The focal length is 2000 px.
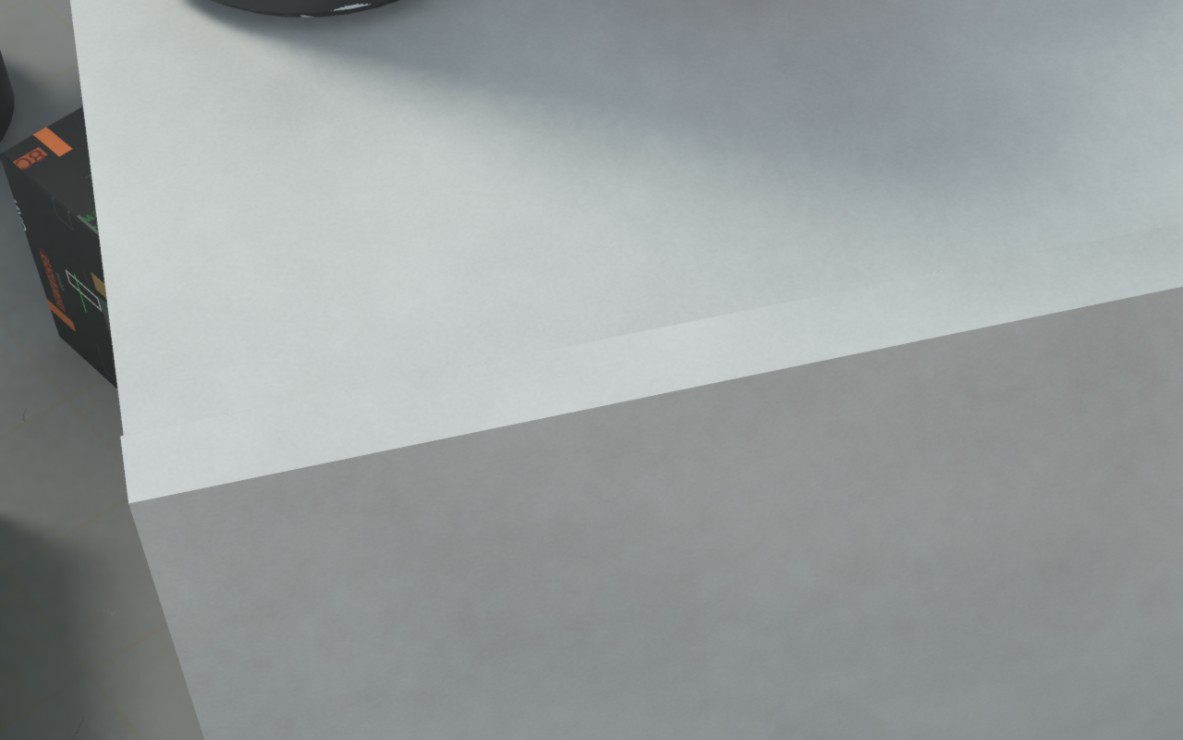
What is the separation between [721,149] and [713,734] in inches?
5.32

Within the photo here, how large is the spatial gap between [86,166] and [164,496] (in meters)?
0.364

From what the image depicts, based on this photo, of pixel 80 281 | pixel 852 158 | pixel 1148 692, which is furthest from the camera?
pixel 80 281

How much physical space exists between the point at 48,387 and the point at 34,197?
0.087 m

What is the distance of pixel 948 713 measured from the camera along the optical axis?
468mm

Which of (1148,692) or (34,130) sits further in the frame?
(34,130)

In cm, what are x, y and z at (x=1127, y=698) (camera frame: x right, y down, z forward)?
(13.0, 8.0, 48.5)

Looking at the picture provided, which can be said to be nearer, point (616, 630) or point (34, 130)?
point (616, 630)

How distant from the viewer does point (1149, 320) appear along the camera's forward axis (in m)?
0.376

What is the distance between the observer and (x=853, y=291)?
1.219 ft

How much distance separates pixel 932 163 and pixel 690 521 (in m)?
0.085

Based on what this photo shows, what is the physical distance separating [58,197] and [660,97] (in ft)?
1.068

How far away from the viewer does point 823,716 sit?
455 millimetres

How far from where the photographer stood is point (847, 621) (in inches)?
16.82

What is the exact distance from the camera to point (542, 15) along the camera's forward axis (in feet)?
1.405

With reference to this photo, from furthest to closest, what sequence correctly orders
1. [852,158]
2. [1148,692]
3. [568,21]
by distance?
[1148,692] → [568,21] → [852,158]

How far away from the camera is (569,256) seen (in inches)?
14.96

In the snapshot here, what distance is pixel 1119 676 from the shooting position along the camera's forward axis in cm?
47.5

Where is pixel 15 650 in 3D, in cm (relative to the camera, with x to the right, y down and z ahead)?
(-19.1, 9.3, 66.5)

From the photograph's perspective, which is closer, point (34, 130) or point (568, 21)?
point (568, 21)

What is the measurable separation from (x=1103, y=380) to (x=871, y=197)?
0.187ft

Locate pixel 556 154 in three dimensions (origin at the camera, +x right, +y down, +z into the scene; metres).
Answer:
(-0.007, -0.043, 0.399)

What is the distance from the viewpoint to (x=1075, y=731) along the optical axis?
1.609 feet
